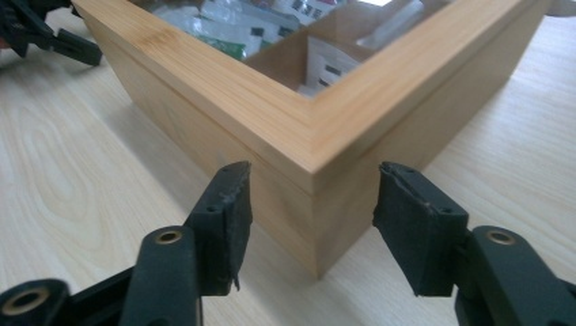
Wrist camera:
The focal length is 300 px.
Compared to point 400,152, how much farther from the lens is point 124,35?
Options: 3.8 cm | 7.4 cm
3.8 cm
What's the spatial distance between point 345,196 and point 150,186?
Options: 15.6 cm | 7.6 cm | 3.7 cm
15.6 cm
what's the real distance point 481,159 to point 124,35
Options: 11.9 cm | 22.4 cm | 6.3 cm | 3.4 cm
22.4 cm
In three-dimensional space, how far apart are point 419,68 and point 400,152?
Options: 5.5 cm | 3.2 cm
3.2 cm
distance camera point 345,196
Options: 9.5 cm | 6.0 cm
9.5 cm
